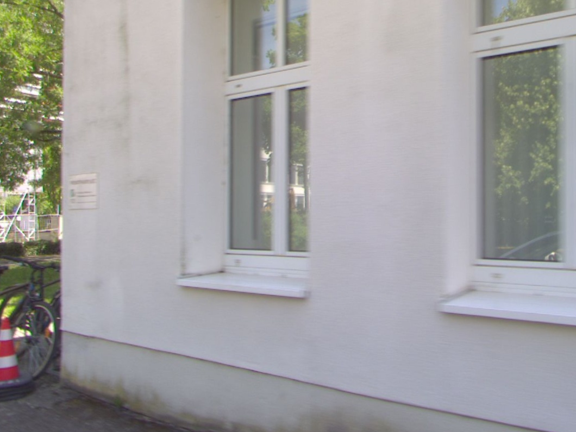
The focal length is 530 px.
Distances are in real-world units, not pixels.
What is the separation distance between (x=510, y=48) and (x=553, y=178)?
788mm

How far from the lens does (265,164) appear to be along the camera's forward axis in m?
4.67

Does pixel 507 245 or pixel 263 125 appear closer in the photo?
pixel 507 245

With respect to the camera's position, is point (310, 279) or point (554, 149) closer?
point (554, 149)

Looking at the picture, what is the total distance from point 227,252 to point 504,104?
91.0 inches

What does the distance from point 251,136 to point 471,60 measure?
7.00 ft

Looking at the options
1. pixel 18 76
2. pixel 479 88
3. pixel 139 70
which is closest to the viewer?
pixel 479 88

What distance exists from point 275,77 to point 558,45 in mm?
1971

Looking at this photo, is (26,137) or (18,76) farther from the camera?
(26,137)

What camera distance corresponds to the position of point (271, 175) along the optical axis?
461cm

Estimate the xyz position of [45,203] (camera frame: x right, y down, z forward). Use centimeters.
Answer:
(-2739, -140, 6560)

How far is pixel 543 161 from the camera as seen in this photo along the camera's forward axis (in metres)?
3.15

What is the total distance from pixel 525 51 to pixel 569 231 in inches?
42.2

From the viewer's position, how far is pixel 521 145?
3242 mm

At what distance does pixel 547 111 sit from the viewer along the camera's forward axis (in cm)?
316

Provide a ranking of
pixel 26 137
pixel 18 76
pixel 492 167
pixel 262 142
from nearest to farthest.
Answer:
pixel 492 167, pixel 262 142, pixel 18 76, pixel 26 137

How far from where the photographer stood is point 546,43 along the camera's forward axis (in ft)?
8.88

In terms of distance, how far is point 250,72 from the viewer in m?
4.56

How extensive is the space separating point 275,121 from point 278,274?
1.07 metres

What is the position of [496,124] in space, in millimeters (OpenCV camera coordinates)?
(1368, -580, 3343)

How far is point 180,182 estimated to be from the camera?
13.1ft

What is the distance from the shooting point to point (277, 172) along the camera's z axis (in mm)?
4593

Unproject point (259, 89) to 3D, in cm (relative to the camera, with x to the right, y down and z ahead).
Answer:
(-20, -91, 403)
